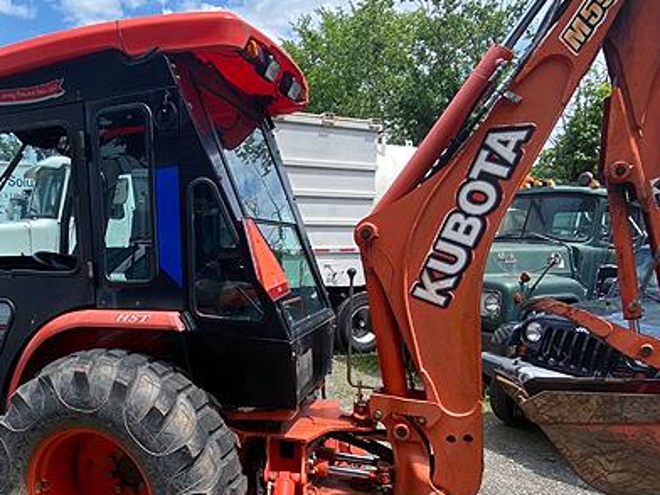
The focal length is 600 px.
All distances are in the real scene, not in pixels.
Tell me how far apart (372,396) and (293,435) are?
0.40m

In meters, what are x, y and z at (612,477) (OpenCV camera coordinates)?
(1.24, 1.05, 2.89)

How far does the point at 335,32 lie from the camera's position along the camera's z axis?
27.3 metres

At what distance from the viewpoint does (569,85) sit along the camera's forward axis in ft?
9.22

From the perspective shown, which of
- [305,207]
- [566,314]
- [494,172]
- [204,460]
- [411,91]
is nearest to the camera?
[204,460]

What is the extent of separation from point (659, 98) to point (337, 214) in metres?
6.62

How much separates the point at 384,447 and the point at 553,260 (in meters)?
5.69

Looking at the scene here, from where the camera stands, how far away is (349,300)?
871cm

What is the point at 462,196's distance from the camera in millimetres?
2738

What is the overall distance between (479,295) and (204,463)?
4.45 feet

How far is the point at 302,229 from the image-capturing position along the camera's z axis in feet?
11.8

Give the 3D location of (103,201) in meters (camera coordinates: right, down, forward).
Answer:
(-1.04, -0.22, 2.68)

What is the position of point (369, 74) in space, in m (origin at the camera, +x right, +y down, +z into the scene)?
(1.23, -6.50, 25.44)

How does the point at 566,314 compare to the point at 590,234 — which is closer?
the point at 566,314

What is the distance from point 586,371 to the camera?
485 cm

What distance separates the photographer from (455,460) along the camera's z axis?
2661 millimetres

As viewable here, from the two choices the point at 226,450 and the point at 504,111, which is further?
the point at 504,111

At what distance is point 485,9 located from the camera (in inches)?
937

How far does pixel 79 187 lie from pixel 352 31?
24.9 meters

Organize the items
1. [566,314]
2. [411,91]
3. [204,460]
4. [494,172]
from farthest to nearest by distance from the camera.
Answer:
[411,91]
[566,314]
[494,172]
[204,460]

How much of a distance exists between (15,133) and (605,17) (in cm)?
261

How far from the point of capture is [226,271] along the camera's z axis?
2.61 meters
